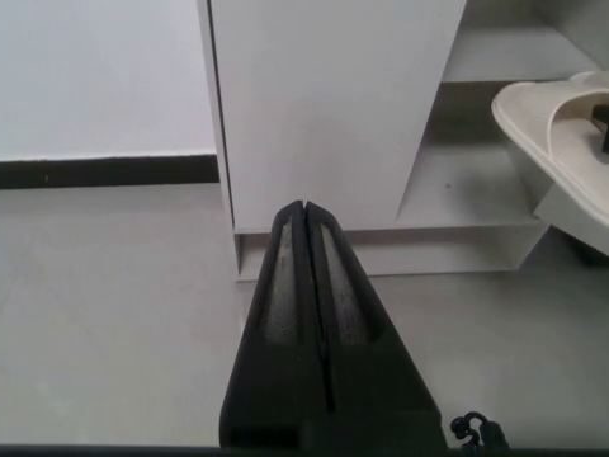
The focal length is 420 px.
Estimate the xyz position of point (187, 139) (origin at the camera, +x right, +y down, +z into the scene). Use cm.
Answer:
(-20.4, -15.4, 69.8)

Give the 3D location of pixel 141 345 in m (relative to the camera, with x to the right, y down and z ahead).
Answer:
(-0.234, 0.168, 0.569)

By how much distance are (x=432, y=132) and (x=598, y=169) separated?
38.2 centimetres

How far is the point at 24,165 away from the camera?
67.9 cm

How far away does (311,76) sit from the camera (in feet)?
1.305

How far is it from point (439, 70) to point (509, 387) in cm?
43.3

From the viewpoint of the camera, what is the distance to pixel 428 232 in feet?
2.273

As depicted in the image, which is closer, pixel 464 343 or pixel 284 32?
pixel 284 32

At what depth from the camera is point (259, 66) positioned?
38.2cm

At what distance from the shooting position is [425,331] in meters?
0.625

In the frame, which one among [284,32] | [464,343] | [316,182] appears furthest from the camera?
[464,343]

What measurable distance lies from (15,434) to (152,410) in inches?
6.74

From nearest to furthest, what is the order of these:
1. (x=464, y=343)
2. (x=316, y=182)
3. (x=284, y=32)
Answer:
(x=284, y=32)
(x=316, y=182)
(x=464, y=343)

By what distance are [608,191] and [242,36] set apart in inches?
12.21

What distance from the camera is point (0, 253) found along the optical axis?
2.093ft

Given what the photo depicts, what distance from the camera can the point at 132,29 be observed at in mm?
563

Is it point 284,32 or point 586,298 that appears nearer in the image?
point 284,32

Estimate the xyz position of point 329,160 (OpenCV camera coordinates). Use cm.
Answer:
(2.6, -7.8, 47.8)

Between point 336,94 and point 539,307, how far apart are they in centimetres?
48.8

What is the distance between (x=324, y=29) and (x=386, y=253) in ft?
1.301

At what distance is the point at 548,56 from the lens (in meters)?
0.508

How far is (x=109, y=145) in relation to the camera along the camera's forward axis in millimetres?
684

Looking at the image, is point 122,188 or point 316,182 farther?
point 122,188
